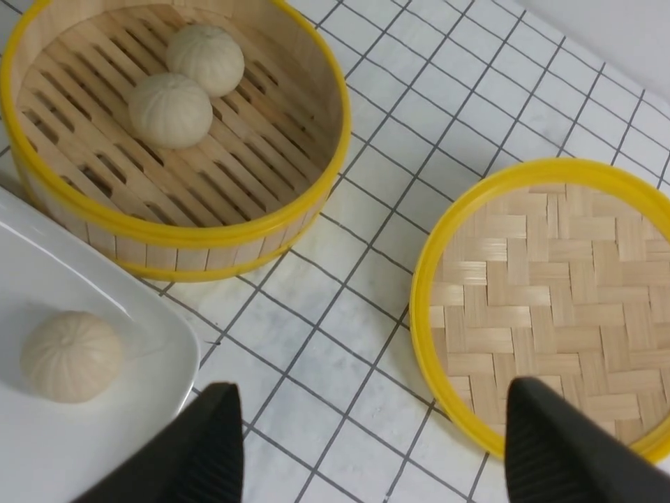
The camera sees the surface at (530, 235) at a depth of 449 mm.
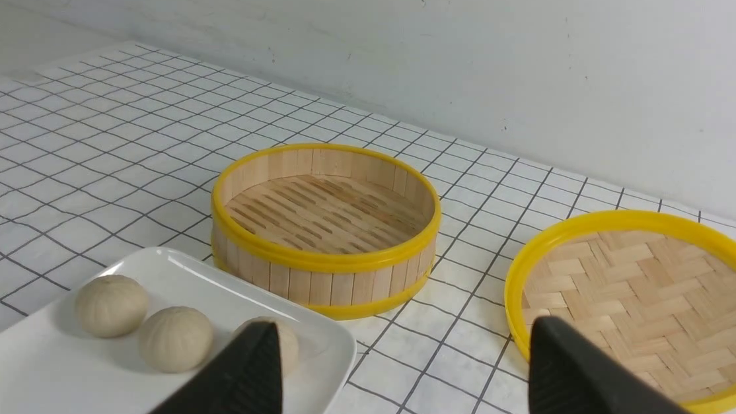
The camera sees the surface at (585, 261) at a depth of 548 mm.
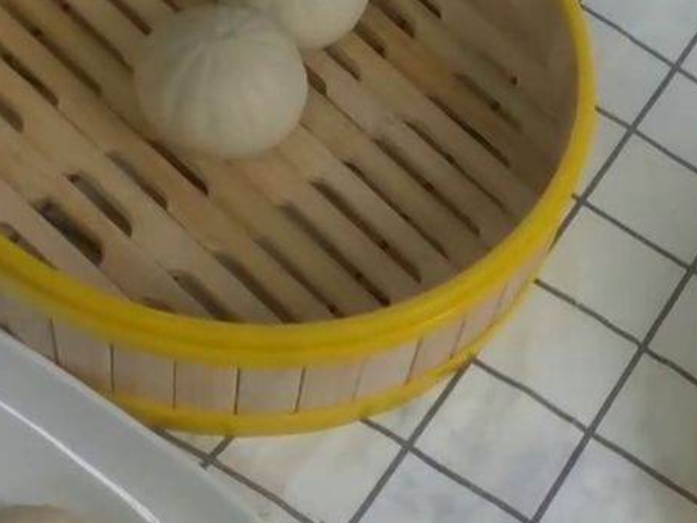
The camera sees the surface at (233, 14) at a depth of 451 mm.
